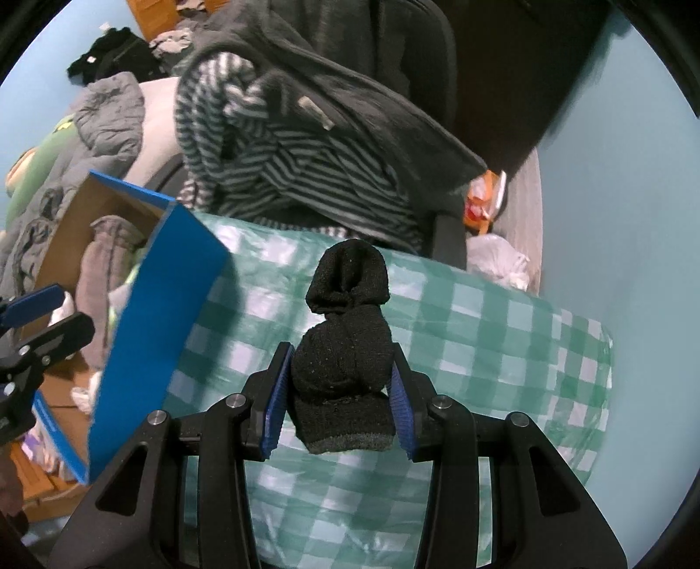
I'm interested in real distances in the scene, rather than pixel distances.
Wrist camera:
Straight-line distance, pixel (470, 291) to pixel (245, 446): 10.3 inches.
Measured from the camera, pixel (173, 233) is 7.5 inches away.
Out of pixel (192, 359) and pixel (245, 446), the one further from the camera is pixel (192, 359).
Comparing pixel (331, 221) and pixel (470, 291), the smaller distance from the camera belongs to pixel (470, 291).
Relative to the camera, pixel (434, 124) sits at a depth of 11.0 inches.
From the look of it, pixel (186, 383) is 9.8 inches from the camera.
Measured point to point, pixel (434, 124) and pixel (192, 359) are 15.5 inches apart.
